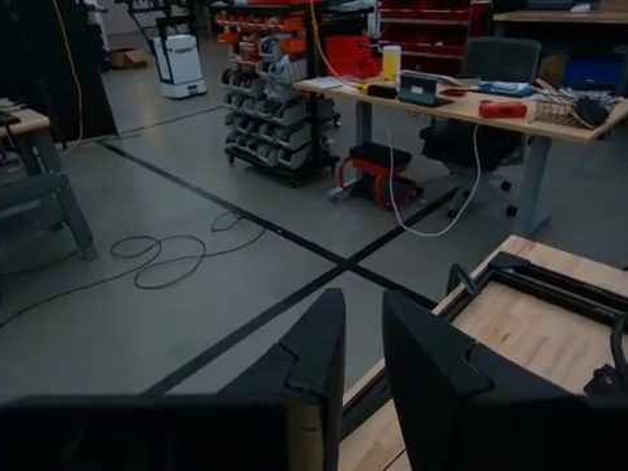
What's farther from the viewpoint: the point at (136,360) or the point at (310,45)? the point at (310,45)
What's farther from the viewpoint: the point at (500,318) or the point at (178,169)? the point at (178,169)
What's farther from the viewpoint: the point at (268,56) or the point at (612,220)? the point at (268,56)
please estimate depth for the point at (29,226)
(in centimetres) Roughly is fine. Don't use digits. two hundred ninety-four centimetres
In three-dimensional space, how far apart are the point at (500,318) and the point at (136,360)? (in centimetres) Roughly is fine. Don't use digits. one hundred sixty-nine centimetres
